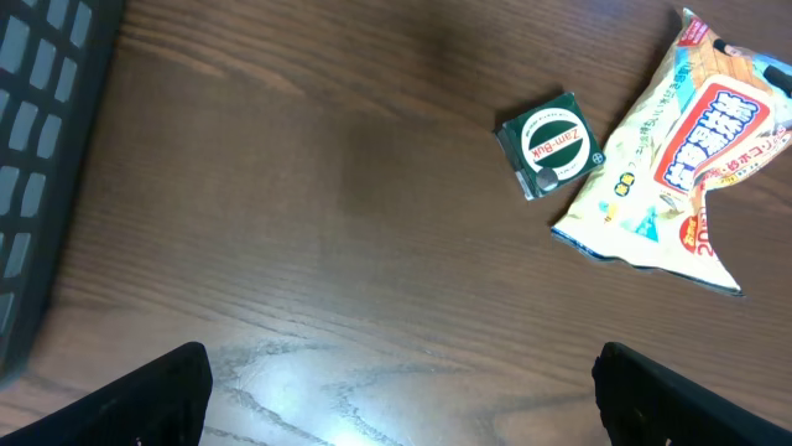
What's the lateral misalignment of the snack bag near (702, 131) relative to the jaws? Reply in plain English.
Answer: To line the gripper up with the snack bag near (702, 131), it needs to move 21.7 cm right.
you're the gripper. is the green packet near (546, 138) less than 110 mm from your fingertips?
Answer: no
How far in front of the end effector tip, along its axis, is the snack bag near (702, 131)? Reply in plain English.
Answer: The forward distance from the fingertips along the gripper's pointing direction to the snack bag near (702, 131) is 21.4 cm.
